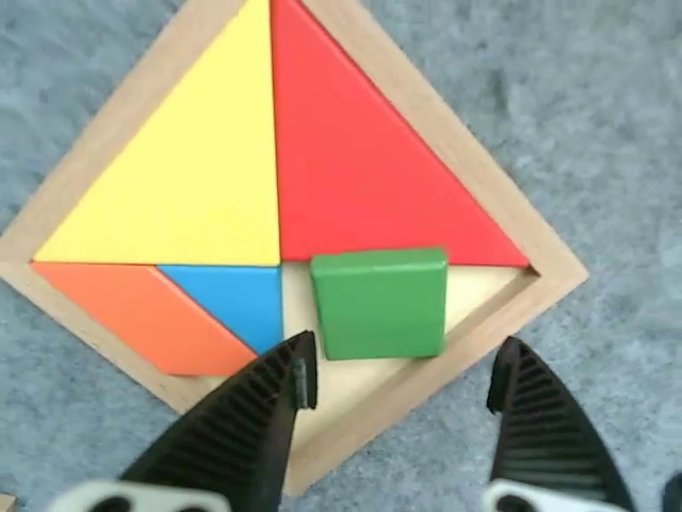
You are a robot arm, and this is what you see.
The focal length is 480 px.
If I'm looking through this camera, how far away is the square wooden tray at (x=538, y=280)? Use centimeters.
13.5cm
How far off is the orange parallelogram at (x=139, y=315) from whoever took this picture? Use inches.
5.5in
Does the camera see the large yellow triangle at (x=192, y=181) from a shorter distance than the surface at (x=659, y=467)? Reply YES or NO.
YES
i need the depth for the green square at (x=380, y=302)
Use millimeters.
132mm
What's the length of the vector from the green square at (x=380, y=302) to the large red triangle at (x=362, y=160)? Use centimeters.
3.9cm
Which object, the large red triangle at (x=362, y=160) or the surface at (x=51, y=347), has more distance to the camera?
the surface at (x=51, y=347)
